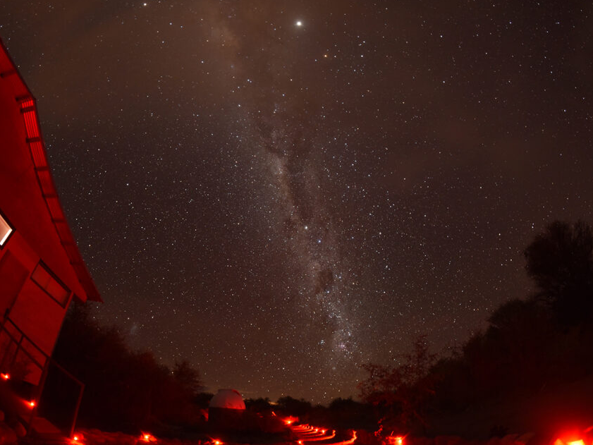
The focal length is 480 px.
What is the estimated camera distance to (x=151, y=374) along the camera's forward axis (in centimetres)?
2277

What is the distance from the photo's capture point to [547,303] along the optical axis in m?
20.7

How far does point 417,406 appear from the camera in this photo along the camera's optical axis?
14.2 metres

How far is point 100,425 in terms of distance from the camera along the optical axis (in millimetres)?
17487

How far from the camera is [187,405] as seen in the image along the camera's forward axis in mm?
26368

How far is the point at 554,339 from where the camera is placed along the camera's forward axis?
616 inches

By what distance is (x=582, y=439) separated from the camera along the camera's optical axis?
26.1 feet

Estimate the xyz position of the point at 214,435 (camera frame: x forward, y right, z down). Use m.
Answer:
(23.66, -4.05, 10.42)

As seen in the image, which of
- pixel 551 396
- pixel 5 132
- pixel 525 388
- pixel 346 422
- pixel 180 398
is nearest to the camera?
pixel 5 132

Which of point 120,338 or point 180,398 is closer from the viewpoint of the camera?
point 120,338

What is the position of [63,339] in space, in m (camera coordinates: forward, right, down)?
(19.04, -9.27, 4.64)

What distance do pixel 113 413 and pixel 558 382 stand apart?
15.9 metres

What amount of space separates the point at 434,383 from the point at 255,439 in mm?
12669

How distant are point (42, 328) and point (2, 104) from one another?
5.96 meters

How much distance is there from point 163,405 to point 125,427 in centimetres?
533

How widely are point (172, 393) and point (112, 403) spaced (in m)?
5.45

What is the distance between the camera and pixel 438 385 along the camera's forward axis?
17287mm

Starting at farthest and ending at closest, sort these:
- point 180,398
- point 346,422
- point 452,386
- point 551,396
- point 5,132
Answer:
point 346,422 > point 180,398 > point 452,386 > point 551,396 > point 5,132

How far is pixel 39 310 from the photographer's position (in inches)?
499

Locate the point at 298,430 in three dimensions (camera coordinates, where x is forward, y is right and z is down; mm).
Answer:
(29128, 113, 12487)

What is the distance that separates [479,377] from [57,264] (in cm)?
1464

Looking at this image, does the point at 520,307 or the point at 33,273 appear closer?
the point at 33,273
